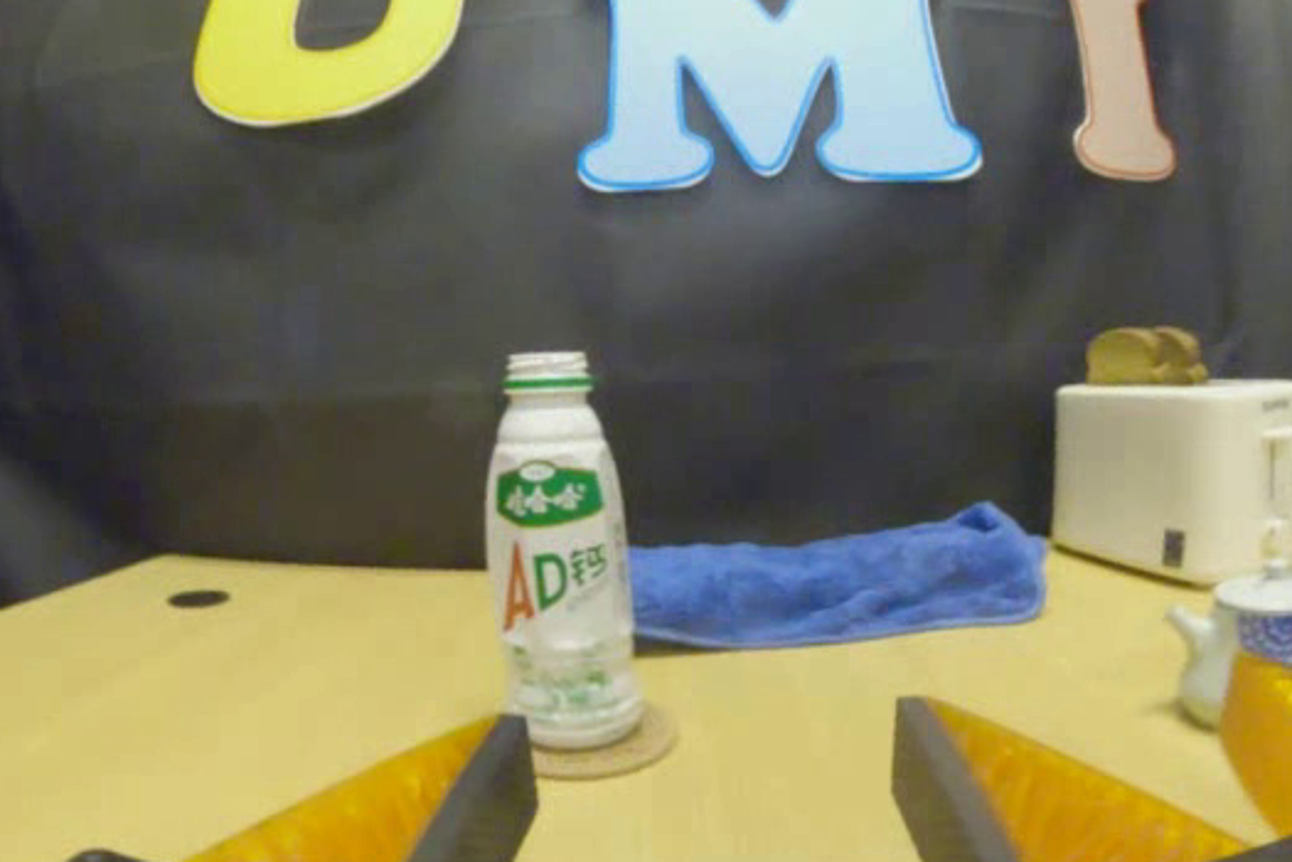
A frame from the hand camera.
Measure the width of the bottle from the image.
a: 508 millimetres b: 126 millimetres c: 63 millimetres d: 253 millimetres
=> c
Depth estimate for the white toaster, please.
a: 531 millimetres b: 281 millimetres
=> a
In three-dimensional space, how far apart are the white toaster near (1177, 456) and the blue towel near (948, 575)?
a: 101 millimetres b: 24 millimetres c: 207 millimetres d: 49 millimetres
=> c
